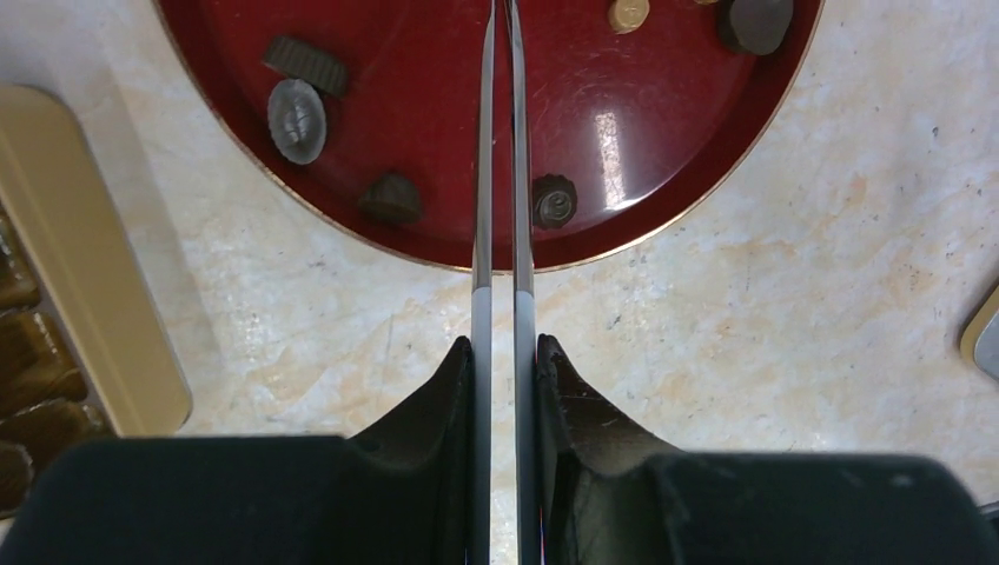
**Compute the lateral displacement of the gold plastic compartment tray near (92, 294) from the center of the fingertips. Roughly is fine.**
Left by 7 in.

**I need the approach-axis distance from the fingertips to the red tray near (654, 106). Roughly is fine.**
6 in.

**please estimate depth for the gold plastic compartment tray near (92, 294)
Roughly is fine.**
8 in.

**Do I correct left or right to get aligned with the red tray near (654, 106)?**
Right.

